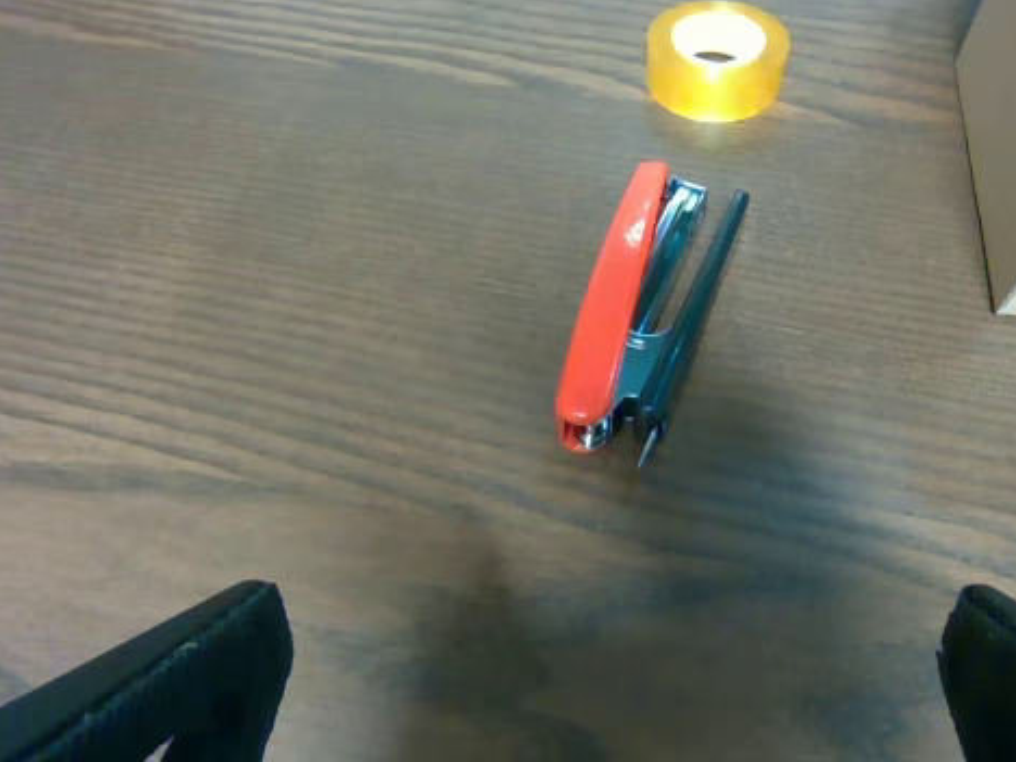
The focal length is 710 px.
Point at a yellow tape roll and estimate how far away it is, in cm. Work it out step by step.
Location: (719, 42)
Opposite edges: (648, 60), (786, 60)
Size in pixels = 786 − 648 = 138 px
True size ≈ 5.3 cm
Distance = focal length × true size ÷ size in pixels = 710 × 5.3 ÷ 138 = 27.3 cm
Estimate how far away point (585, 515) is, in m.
0.194
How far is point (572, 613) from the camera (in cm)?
18.0
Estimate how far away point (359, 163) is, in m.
0.263
